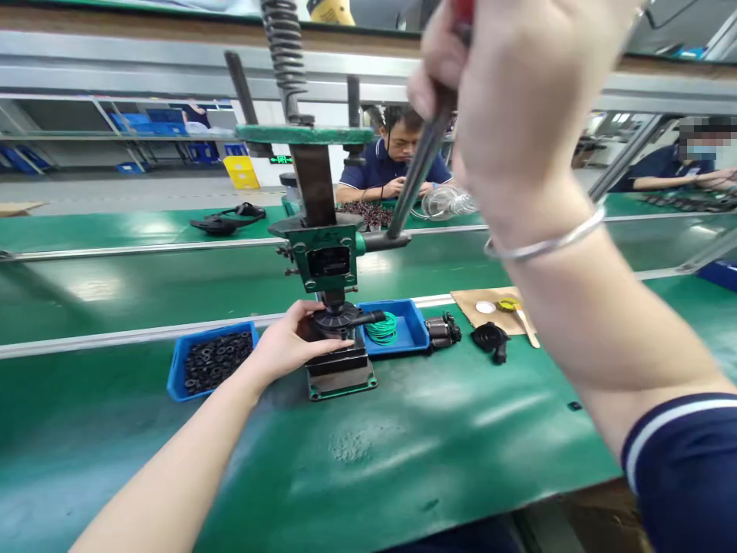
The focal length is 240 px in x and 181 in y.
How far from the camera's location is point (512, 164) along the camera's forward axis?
0.105 meters

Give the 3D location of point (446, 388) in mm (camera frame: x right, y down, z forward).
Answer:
(131, 249, 394)

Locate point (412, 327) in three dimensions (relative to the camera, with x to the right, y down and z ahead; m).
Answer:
(0.090, 0.136, 0.477)

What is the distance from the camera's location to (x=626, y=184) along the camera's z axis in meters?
1.817

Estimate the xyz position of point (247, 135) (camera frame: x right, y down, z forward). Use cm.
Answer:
(-6.7, -10.4, 14.0)

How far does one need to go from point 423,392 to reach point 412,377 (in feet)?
0.114

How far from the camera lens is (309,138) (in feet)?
0.459

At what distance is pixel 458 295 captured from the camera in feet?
1.950

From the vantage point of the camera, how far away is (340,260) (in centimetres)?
22.3

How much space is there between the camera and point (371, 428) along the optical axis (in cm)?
34.6

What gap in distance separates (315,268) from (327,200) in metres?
0.079

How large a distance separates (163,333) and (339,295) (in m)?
0.456

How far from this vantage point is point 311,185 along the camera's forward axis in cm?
16.6

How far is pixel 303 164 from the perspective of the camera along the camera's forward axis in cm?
15.7

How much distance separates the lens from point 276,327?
28.6cm
